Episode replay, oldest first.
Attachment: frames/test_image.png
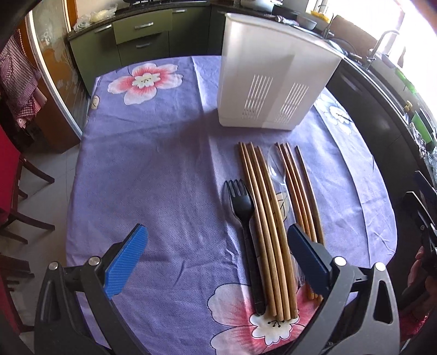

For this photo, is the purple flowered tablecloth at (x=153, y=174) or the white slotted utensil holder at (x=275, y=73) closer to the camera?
the white slotted utensil holder
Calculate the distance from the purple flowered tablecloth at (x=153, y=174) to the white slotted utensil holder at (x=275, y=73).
189mm
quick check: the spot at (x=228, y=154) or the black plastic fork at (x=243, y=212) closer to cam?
the black plastic fork at (x=243, y=212)
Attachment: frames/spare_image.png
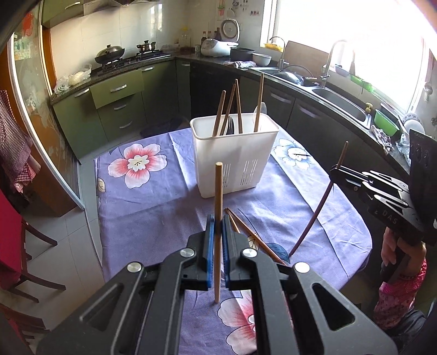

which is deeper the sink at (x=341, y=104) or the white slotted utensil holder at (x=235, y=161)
the sink
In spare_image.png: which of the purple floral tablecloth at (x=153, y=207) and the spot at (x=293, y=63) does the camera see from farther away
the spot at (x=293, y=63)
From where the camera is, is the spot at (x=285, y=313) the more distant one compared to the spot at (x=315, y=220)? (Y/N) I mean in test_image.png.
N
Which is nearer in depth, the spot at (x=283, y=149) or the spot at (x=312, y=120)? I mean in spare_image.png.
the spot at (x=283, y=149)
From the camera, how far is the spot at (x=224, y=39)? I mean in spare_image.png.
1221mm
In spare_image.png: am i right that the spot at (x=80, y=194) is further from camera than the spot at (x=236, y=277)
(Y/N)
Y
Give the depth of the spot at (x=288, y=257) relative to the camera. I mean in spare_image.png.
270mm
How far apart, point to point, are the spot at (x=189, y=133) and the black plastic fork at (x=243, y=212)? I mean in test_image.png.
132mm
